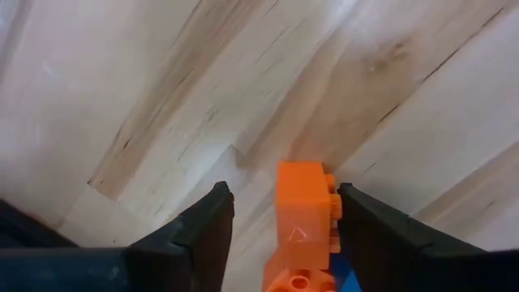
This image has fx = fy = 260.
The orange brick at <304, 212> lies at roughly 91 millimetres from the camera.
